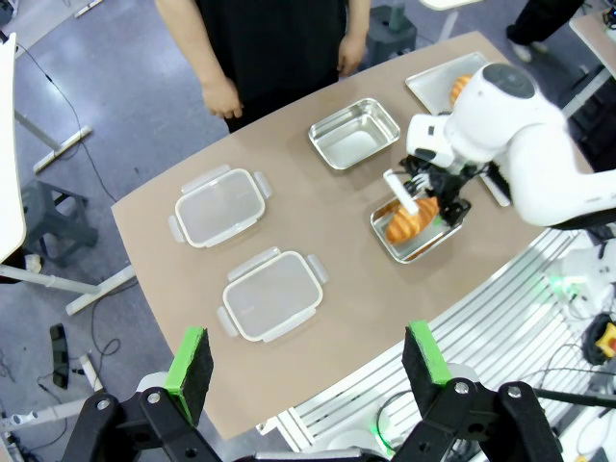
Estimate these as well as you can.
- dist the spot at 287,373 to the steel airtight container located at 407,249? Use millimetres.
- Estimated: 358 millimetres.
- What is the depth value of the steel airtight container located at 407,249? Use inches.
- 28.3 inches, roughly.
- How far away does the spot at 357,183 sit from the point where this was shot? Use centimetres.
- Roughly 76.2 centimetres.
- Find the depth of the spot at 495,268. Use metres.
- Around 0.710 metres.
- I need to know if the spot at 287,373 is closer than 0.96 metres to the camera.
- Yes.
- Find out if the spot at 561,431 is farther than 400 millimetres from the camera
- Yes.
